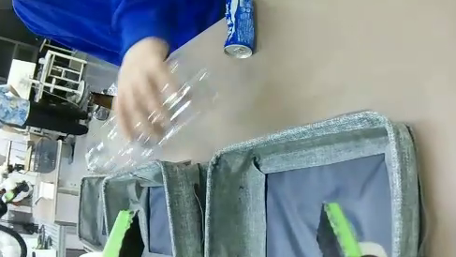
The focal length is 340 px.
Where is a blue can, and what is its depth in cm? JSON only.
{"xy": [240, 5], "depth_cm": 59.3}
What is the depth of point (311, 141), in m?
0.414
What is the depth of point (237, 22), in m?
0.587
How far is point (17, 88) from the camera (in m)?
4.369
